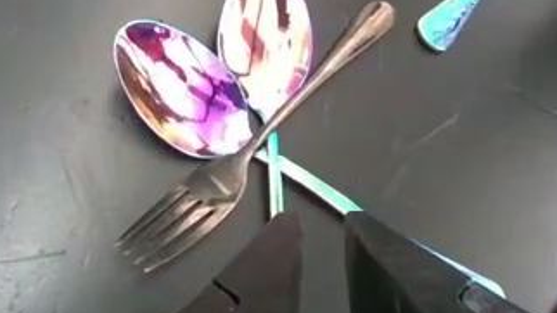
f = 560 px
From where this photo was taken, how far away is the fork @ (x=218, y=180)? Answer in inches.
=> Around 9.2in.
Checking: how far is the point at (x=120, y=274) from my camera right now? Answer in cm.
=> Depth: 21.6cm.
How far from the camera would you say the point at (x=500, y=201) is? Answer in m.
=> Depth: 0.276m.
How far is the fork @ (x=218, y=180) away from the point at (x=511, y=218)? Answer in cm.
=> Approximately 14.6cm.
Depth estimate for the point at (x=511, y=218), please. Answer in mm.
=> About 276mm.
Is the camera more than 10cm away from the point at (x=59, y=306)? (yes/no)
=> yes
